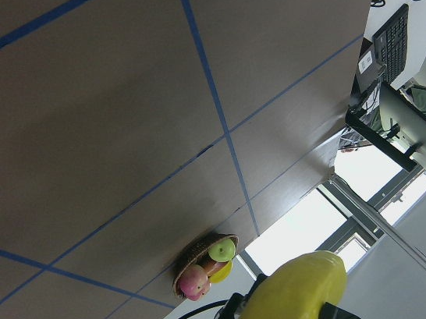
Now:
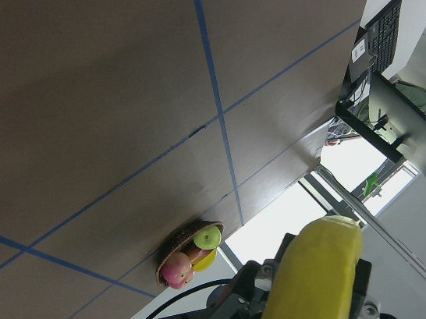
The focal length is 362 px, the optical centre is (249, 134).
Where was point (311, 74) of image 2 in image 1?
[317, 89]
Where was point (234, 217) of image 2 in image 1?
[249, 228]
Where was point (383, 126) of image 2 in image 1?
[396, 134]
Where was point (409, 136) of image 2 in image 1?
[421, 145]
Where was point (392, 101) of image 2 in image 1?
[402, 110]
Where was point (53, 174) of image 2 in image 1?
[68, 198]
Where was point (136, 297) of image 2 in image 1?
[155, 309]
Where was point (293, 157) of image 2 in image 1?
[306, 168]
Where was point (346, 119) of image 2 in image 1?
[358, 129]
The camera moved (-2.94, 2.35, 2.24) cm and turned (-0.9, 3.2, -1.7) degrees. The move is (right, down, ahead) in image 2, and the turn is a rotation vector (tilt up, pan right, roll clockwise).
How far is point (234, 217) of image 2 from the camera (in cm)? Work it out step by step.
In image 1: (249, 228)
Lens distortion: small
With the camera's turn undone = (249, 228) rotated by (0.9, -3.2, 1.7) degrees = (226, 222)
Shift in x = 226 - 234 = -8 px, too small to triangulate
Depth by eye ≈ 122.7 cm
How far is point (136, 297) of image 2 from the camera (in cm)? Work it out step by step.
In image 1: (155, 309)
Lens distortion: small
With the camera's turn undone = (155, 309) rotated by (0.9, -3.2, 1.7) degrees = (129, 302)
Shift in x = 129 - 136 = -7 px, too small to triangulate
Depth by eye ≈ 112.9 cm
